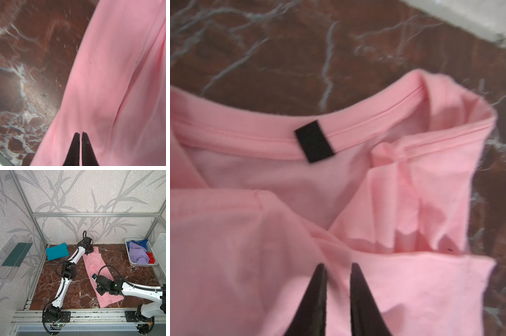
Prompt: How far sideways must you move the gripper to be aligned with the collar at (250, 128)? Use a full sentence.
Response: The sideways correction needed to align the end effector with the collar at (250, 128) is 4.6 centimeters left.

Prompt: How far ahead of the fingertips, in the direction they point, is the collar at (250, 128)? Use a full sentence.
Response: Along the tool axis, the collar at (250, 128) sits beyond the tool tip by 4.0 centimeters.

Prompt: Homework: given the wrist camera view, must the robot's hand move up or down to point directly at the collar at (250, 128)? Use a full sentence.
Response: To be aimed dead at the collar at (250, 128), I should move in my camera view up.

